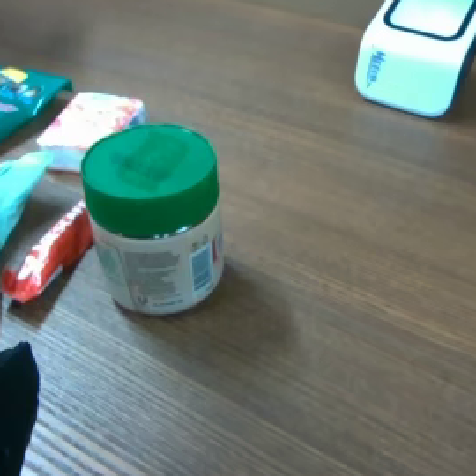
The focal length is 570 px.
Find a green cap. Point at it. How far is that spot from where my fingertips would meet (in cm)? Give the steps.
Where the fingertips would meet: pixel (312, 378), depth ≈ 9.5 cm
Green cap: pixel (148, 168), depth ≈ 27.4 cm
Forward = object depth − fingertip depth = 27.4 − 9.5 = 17.9 cm
Right of the fingertips ≈ -7.9 cm
Down from the fingertips ≈ -3.5 cm
Total distance = √(forward² + right² + down²) = √(17.9² + (-7.9)² + (-3.5)²) = 19.9 cm
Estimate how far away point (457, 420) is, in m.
0.27
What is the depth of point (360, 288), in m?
0.33
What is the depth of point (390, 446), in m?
0.26
